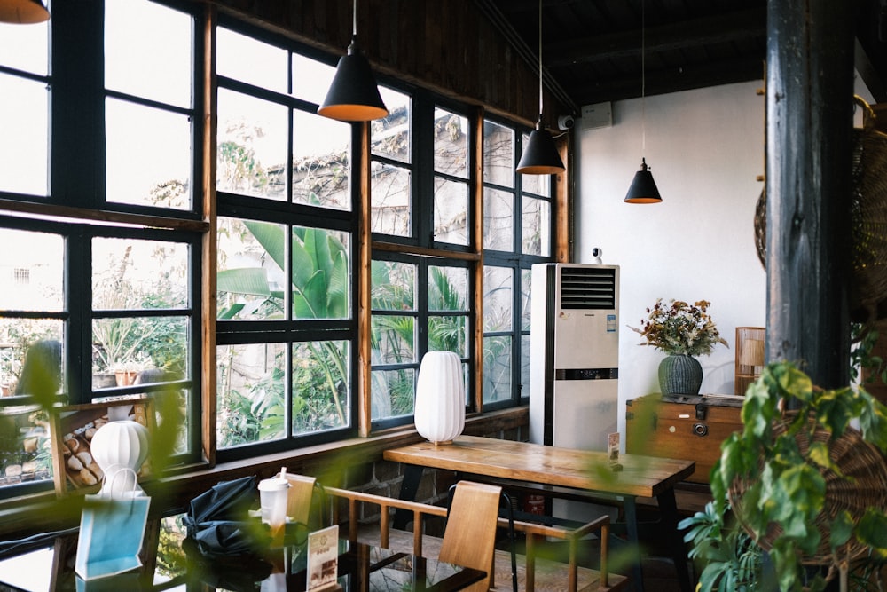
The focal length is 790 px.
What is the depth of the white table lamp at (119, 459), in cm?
234.8
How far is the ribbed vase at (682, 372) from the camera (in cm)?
560.5
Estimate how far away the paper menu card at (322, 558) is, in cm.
201.6
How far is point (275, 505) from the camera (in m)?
2.36
